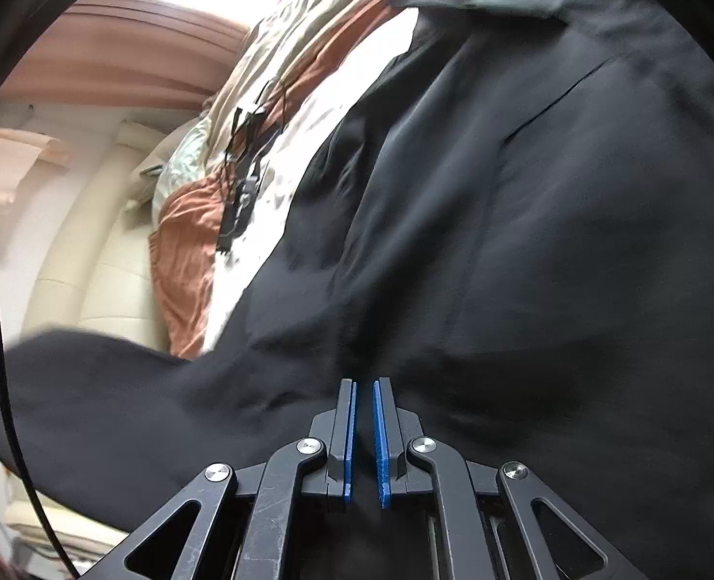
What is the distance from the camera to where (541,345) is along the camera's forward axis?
87 mm

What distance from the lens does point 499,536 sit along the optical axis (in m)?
0.048

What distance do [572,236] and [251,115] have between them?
0.606 m

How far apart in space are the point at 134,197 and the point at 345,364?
3.662 feet

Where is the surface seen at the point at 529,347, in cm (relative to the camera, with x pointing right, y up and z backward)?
(5.9, -1.9, -8.9)

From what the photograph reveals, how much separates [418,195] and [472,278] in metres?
0.050

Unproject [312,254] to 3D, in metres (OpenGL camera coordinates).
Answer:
(-0.028, 0.023, -0.190)

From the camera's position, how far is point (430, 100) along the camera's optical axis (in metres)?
0.147

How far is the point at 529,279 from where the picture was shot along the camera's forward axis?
0.310 ft

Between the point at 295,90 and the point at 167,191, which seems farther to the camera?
the point at 167,191

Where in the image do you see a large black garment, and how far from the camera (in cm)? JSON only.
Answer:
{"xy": [504, 246], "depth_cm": 10.3}

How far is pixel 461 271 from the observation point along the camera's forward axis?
0.112 meters

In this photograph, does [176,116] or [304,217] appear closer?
[304,217]

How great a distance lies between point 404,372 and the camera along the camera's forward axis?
12.3cm

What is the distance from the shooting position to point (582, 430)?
7.3 centimetres

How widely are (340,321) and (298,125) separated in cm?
33.4

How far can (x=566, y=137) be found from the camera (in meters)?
0.096

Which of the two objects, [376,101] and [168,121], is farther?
[168,121]
